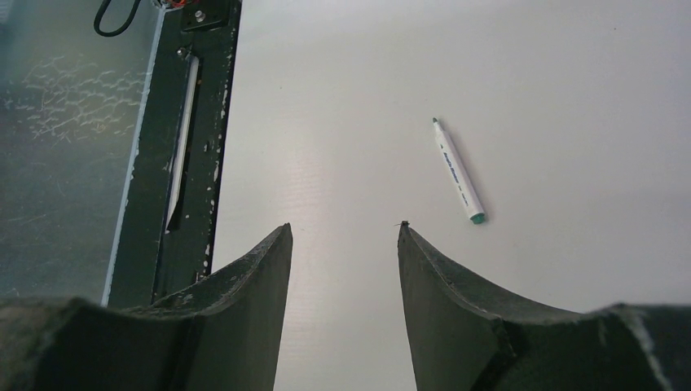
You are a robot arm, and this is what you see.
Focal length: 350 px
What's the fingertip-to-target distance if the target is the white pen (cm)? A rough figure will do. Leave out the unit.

21

